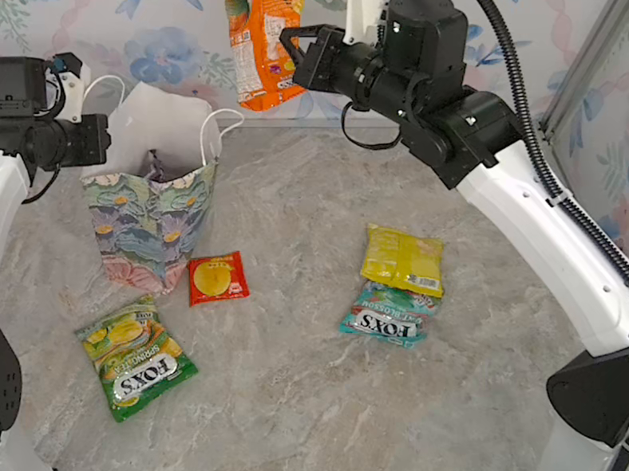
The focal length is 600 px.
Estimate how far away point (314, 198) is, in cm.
111.6
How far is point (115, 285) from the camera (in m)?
0.993
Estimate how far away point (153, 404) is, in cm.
86.7
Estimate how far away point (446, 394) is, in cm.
88.3
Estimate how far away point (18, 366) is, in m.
0.530
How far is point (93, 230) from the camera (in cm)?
88.3
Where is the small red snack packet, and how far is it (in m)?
(215, 280), 0.989 m
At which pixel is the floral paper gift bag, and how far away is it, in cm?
(150, 203), 82.8 cm
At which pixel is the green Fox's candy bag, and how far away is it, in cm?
(139, 362), 88.2 cm
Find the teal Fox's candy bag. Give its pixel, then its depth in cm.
(398, 315), 91.9 cm
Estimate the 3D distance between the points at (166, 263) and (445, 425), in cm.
47.0
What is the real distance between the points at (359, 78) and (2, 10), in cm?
74.0
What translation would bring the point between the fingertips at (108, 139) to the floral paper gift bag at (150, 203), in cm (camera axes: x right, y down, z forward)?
6.8, 9.3, -4.5
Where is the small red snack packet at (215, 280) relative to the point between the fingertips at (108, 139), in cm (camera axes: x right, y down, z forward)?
15.3, 22.5, 11.6
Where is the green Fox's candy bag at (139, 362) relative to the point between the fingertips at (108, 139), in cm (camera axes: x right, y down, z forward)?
4.4, 33.0, 1.0
